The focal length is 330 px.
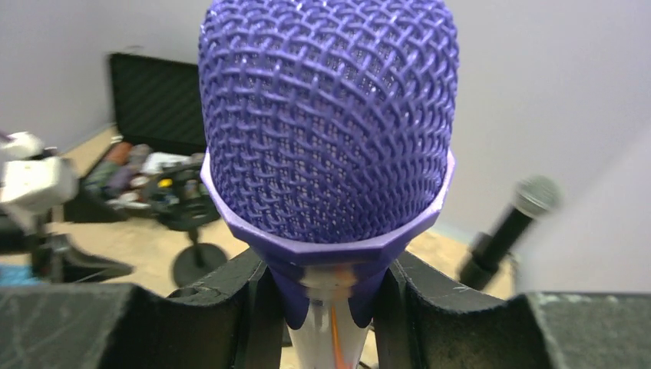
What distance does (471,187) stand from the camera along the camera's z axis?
2.432 feet

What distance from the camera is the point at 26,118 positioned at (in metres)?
0.764

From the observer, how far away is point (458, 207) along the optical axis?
783mm

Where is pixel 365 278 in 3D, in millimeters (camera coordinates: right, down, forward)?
(8, 22, 83)

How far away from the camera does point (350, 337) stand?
109 millimetres

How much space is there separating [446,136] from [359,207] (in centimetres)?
2.4

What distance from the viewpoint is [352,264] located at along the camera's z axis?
0.239 ft

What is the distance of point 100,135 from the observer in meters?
0.890

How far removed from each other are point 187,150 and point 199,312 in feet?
2.872

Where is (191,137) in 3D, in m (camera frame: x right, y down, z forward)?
(-0.356, -0.131, 0.843)

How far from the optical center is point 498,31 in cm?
55.6

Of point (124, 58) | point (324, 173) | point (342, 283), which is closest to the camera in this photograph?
point (324, 173)

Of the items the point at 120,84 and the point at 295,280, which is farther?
the point at 120,84

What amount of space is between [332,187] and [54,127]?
3.447 feet

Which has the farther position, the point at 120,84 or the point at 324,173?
the point at 120,84

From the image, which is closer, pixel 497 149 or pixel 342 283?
pixel 342 283

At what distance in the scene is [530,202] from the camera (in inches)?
15.36

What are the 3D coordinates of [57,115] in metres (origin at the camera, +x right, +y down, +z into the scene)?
(-0.690, -0.184, 0.829)

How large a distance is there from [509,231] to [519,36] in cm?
34.6

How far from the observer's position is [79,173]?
78.6 cm

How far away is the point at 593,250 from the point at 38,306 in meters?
0.724

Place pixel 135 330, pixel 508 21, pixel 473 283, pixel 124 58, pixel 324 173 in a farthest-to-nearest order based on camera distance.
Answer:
pixel 124 58, pixel 508 21, pixel 473 283, pixel 324 173, pixel 135 330
